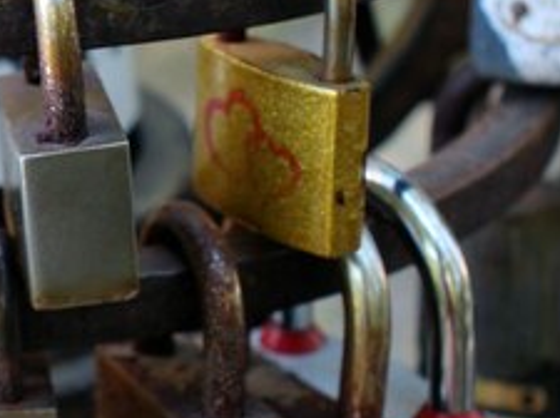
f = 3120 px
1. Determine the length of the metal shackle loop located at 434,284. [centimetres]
4.5 centimeters
